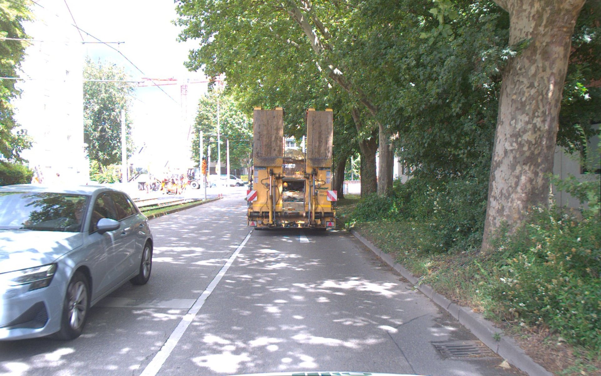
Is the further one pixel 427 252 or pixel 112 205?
pixel 427 252

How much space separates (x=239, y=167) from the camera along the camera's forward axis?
77708 millimetres

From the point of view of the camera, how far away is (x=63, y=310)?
468 centimetres

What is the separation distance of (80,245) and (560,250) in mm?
4691

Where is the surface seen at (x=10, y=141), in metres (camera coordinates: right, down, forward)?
(-15.20, -2.12, 26.09)

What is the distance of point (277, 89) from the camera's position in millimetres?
33834

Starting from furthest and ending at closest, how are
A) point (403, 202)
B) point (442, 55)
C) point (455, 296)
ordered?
point (403, 202) > point (442, 55) > point (455, 296)

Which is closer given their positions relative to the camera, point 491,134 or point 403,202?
point 491,134

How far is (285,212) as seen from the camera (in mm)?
14158

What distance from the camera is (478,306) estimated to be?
215 inches

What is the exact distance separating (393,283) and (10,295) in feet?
16.9

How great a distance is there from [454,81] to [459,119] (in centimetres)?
60

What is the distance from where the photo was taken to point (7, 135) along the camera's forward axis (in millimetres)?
26181

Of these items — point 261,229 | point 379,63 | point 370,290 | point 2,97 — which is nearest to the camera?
point 370,290

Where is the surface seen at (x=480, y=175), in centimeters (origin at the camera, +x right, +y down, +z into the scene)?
(283, -14, 816)

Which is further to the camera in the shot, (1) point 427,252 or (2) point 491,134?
(1) point 427,252

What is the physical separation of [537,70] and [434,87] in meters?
1.53

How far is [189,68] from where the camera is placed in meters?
25.2

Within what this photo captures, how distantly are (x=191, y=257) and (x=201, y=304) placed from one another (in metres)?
3.96

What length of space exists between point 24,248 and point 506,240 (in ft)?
18.3

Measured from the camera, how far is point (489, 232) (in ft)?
23.5

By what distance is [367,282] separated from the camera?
7.83 meters

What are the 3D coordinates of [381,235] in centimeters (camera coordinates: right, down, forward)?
(191, 120, 1275)
